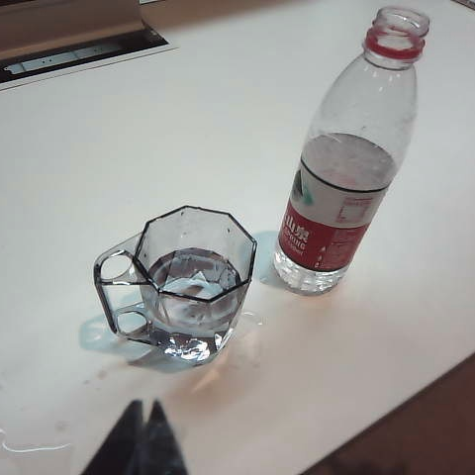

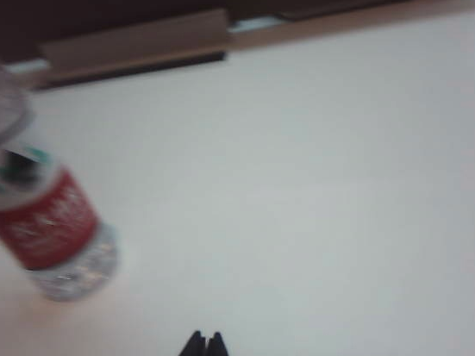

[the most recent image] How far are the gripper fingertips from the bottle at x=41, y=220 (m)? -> About 0.192 m
